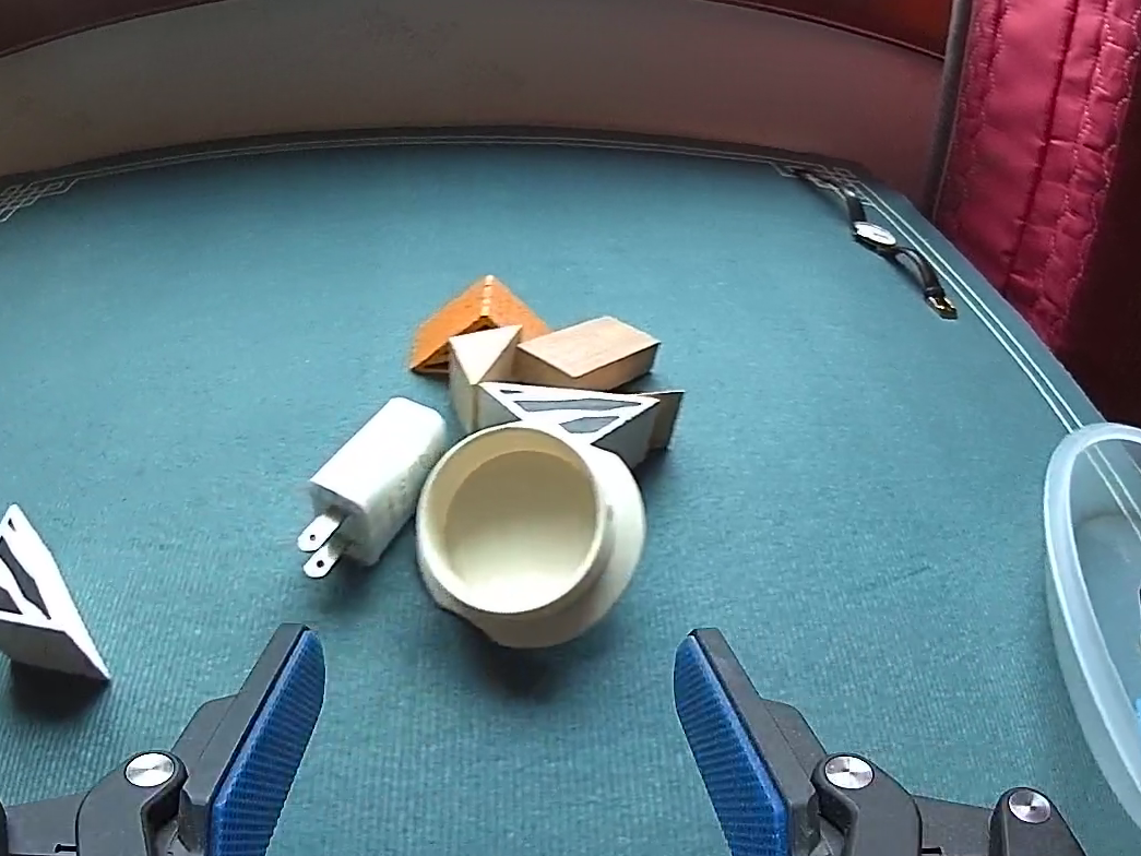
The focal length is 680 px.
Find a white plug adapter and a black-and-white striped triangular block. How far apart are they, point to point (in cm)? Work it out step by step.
White plug adapter: at (369, 486), depth ≈ 18.1 cm
Black-and-white striped triangular block: at (16, 599), depth ≈ 14.5 cm
Difference in the image plane ≈ 9.9 cm
Depth difference = 18.1 - 14.5 = 3.6 cm
Straight-line distance = sqrt(difference in the image plane^2 + depth difference^2) = sqrt(9.9^2 + 3.6^2) = 10.5 cm
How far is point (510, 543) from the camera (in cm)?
17.9
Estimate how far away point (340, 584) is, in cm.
19.2
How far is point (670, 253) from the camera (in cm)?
33.9
